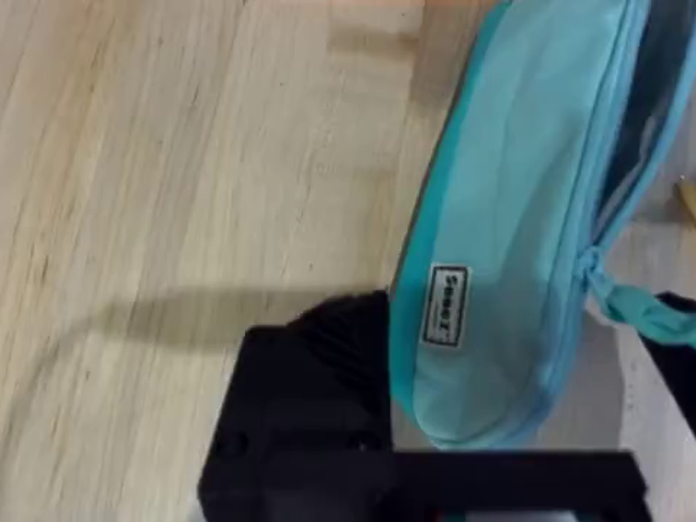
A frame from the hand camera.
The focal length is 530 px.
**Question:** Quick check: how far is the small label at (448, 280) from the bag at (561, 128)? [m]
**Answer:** Estimated: 0.072 meters.

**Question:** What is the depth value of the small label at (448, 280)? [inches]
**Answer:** Approximately 8.5 inches.

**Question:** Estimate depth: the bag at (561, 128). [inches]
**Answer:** Approximately 7.5 inches.

